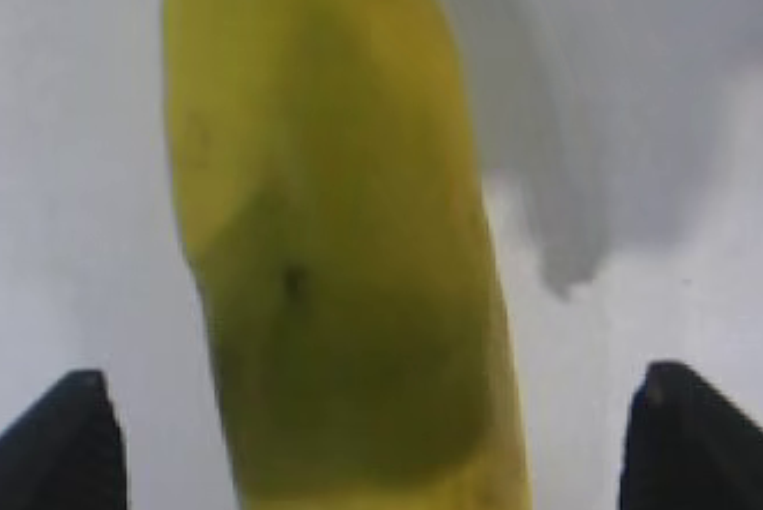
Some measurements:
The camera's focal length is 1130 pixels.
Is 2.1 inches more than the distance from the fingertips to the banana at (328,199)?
yes
